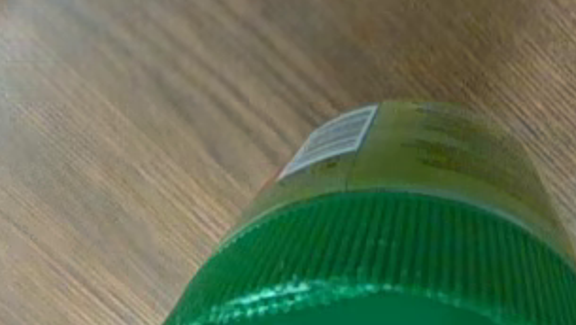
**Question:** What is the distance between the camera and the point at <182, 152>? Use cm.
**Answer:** About 19.0 cm.

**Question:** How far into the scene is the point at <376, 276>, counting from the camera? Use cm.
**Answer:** Roughly 5.9 cm.

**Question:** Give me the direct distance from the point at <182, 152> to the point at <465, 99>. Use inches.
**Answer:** About 3.4 in apart.

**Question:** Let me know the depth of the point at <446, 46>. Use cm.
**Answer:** I'd say 17.1 cm.

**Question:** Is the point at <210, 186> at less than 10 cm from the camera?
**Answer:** no

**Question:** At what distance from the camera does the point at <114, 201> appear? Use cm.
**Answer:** Depth: 19.8 cm.

